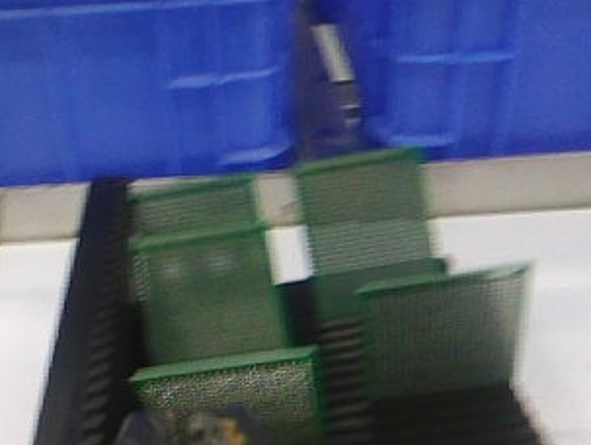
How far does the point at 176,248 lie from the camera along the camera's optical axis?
0.40m

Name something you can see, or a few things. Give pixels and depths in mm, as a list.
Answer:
- rack [80,358]: 315 mm

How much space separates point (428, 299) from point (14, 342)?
238 mm

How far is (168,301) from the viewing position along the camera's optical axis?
404 mm

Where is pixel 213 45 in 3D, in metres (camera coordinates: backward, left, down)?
(-0.553, 0.047, -0.102)

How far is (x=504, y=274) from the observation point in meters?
0.35

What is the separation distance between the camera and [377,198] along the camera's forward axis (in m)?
0.45

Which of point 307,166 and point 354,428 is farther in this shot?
point 307,166

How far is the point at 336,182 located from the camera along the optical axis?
45.2cm

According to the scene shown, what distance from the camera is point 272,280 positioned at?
407 millimetres

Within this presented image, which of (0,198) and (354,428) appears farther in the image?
(0,198)

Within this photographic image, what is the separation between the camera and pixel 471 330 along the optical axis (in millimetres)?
376

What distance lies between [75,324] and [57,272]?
236 millimetres

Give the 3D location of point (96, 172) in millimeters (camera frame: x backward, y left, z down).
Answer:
(-594, 125, -32)

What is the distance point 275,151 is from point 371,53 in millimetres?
85

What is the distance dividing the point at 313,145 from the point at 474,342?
27.5 cm

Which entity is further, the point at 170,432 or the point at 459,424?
the point at 459,424

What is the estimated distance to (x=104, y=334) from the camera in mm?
330
